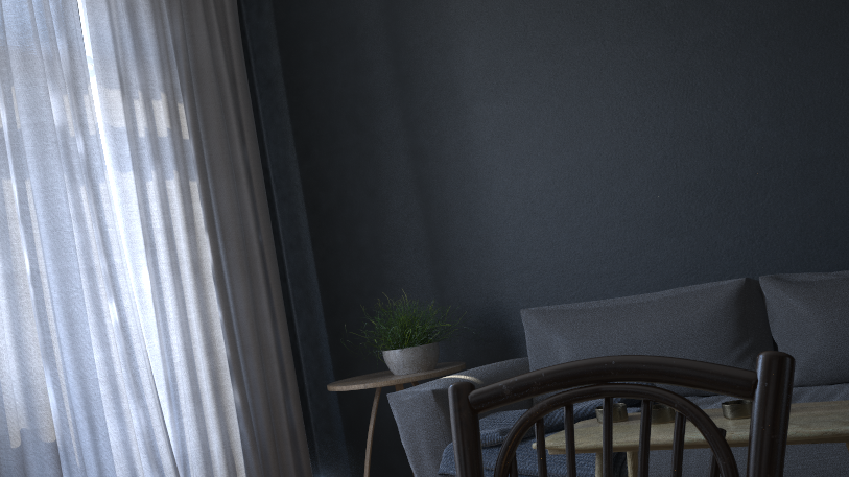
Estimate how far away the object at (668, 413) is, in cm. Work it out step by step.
Edge pixels: (595, 412), (751, 410)
True span ≈ 34.8 cm
Apparent span = √((751 − 595)² + (412 − 410)²) = 156 px
Focal length ≈ 930 px
Depth = focal length × true span / apparent span = 930 × 34.8 / 156 = 207.5 cm
